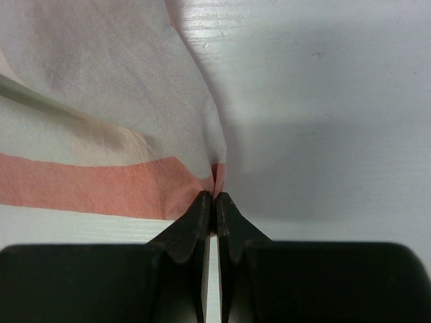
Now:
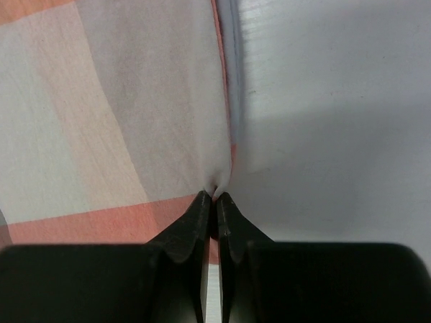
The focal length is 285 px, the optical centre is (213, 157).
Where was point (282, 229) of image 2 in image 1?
[314, 194]
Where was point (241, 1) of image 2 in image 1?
out of view
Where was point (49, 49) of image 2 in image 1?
out of view
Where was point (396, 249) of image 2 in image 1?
on the gripper
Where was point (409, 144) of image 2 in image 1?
out of view
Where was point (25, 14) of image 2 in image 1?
out of view
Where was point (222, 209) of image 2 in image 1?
on the gripper
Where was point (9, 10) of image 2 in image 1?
out of view
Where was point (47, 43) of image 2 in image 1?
out of view
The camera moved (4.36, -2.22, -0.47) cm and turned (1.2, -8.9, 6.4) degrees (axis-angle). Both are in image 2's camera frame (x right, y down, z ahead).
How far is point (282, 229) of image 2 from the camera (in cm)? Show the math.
Match in image 1: (314, 194)
Lens distortion: small
With the camera's turn undone = (314, 194) rotated by (-1.2, 8.9, -6.4) degrees = (372, 188)
Shift in x = 372 − 282 = 90 px
Pixels from centre = 372 − 213 = 159 px
Depth = (focal length × move right − pixels from centre × move ahead) / shift = (285 × 4.36 − 159 × (-0.47)) / 90 = (1242.6 − (-74.73)) / 90 = 1317.33 / 90 = 14.6 cm
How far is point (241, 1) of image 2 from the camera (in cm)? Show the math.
Match in image 1: out of view, so can't triangulate
Depth ≈ 11.4 cm
